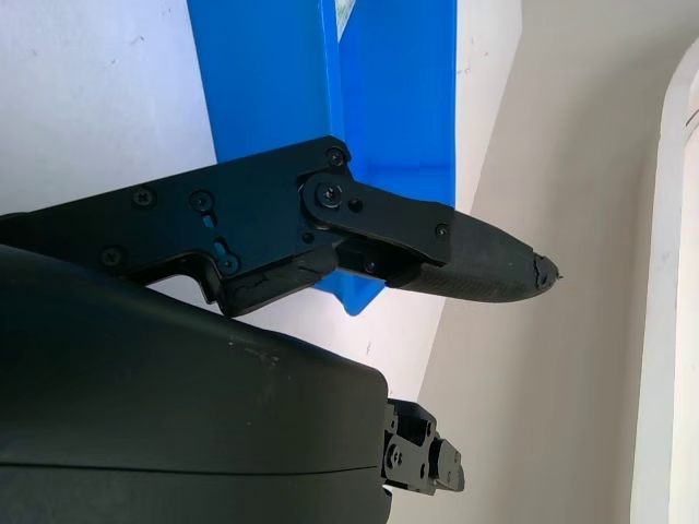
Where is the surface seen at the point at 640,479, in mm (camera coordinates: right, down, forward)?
(361, 277, 544)

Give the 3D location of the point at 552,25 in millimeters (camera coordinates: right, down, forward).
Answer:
(404, -497, 888)

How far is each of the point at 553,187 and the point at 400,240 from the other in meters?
0.829

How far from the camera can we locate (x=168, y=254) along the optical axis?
0.072m

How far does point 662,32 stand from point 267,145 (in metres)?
0.952

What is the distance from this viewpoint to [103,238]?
0.224 feet

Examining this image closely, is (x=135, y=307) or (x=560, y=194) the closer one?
(x=135, y=307)

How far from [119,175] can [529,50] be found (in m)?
0.955

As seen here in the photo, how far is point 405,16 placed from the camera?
0.920 ft

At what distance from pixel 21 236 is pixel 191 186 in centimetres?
2.6

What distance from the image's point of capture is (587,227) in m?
0.776

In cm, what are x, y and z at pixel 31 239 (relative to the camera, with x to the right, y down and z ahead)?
(-4.9, -0.4, 6.4)

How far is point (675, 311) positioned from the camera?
1.933 feet

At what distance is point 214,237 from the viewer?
7.5 cm

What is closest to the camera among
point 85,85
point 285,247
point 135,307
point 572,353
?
point 135,307

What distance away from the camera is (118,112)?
0.162 meters

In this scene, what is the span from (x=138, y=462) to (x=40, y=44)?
14.7 centimetres

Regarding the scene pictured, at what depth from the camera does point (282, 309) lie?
278 mm

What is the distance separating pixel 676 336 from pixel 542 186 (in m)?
0.361

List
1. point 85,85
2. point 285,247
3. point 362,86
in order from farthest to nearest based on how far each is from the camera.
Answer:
point 362,86
point 85,85
point 285,247

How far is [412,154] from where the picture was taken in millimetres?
322

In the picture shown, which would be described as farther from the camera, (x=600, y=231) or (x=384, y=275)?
(x=600, y=231)
